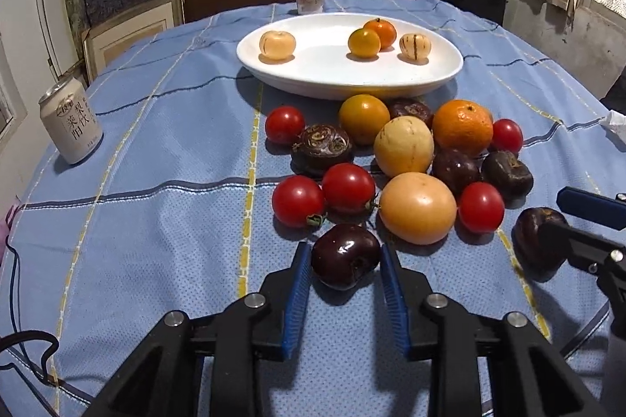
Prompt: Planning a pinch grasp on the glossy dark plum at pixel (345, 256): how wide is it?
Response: 3.2 centimetres

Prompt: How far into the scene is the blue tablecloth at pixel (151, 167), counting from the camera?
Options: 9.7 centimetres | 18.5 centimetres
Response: 18.5 centimetres

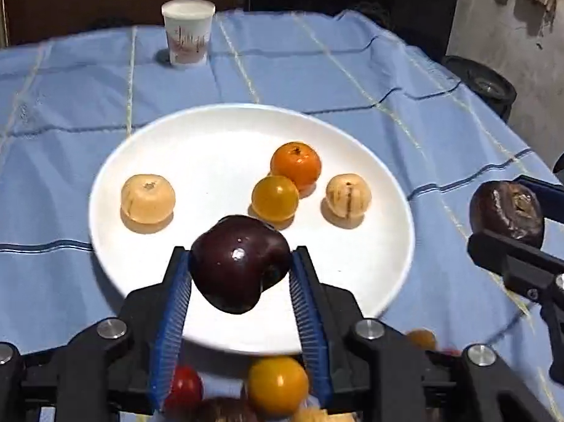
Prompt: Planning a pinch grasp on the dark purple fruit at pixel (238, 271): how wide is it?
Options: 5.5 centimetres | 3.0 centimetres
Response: 3.0 centimetres

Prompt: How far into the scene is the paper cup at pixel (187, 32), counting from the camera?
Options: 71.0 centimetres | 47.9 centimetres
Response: 47.9 centimetres

